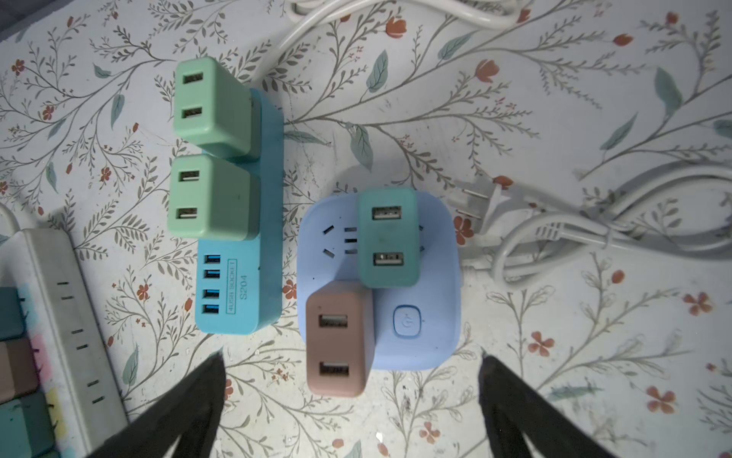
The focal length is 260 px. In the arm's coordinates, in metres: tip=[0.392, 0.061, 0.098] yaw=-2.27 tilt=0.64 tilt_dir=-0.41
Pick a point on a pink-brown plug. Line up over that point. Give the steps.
Pink-brown plug: pixel (336, 336)
Going straight down, the gripper lands at: (355, 358)
Offset right in the image ≈ -0.008 m
Offset up in the image ≈ 0.008 m
Image right, in the arm's axes = (cos(yaw), sin(yaw)) = (cos(-2.27), sin(-2.27)) = (-0.644, -0.765)
Image up, in the arm's axes = (-sin(yaw), cos(yaw)) = (0.765, -0.644)
Move = offset right × image right + offset up × image up = -0.008 × (-0.644, -0.765) + 0.008 × (0.765, -0.644) = (0.011, 0.001) m
Target = tip + move = (0.392, 0.061) + (0.011, 0.001) = (0.403, 0.062) m
Distance to move = √(0.011² + 0.001²) = 0.011 m
Already lined up (within 0.02 m)? 0.011 < 0.02, so yes
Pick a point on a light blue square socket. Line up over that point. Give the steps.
Light blue square socket: pixel (432, 278)
Going straight down, the gripper lands at: (355, 358)
Offset right in the image ≈ 0.035 m
Offset up in the image ≈ 0.028 m
Image right, in the arm's axes = (cos(yaw), sin(yaw)) = (cos(-2.27), sin(-2.27)) = (-0.644, -0.765)
Image up, in the arm's axes = (-sin(yaw), cos(yaw)) = (0.765, -0.644)
Move = offset right × image right + offset up × image up = 0.035 × (-0.644, -0.765) + 0.028 × (0.765, -0.644) = (-0.001, -0.045) m
Target = tip + move = (0.392, 0.061) + (-0.001, -0.045) = (0.391, 0.016) m
Distance to move = √((-0.001)² + (-0.045)²) = 0.045 m
Already lined up (within 0.02 m)? 0.045 ≥ 0.02, so no
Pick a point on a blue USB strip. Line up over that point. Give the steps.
Blue USB strip: pixel (254, 285)
Going straight down, the gripper lands at: (355, 358)
Offset right in the image ≈ -0.076 m
Offset up in the image ≈ 0.024 m
Image right, in the arm's axes = (cos(yaw), sin(yaw)) = (cos(-2.27), sin(-2.27)) = (-0.644, -0.765)
Image up, in the arm's axes = (-sin(yaw), cos(yaw)) = (0.765, -0.644)
Move = offset right × image right + offset up × image up = -0.076 × (-0.644, -0.765) + 0.024 × (0.765, -0.644) = (0.067, 0.043) m
Target = tip + move = (0.392, 0.061) + (0.067, 0.043) = (0.459, 0.104) m
Distance to move = √(0.067² + 0.043²) = 0.080 m
Already lined up (within 0.02 m)? 0.080 ≥ 0.02, so no
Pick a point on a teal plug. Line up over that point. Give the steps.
Teal plug: pixel (390, 238)
Going straight down, the gripper lands at: (355, 358)
Offset right in the image ≈ 0.015 m
Offset up in the image ≈ 0.046 m
Image right, in the arm's axes = (cos(yaw), sin(yaw)) = (cos(-2.27), sin(-2.27)) = (-0.644, -0.765)
Image up, in the arm's axes = (-sin(yaw), cos(yaw)) = (0.765, -0.644)
Move = offset right × image right + offset up × image up = 0.015 × (-0.644, -0.765) + 0.046 × (0.765, -0.644) = (0.026, -0.041) m
Target = tip + move = (0.392, 0.061) + (0.026, -0.041) = (0.418, 0.020) m
Distance to move = √(0.026² + (-0.041)²) = 0.049 m
Already lined up (within 0.02 m)? 0.049 ≥ 0.02, so no
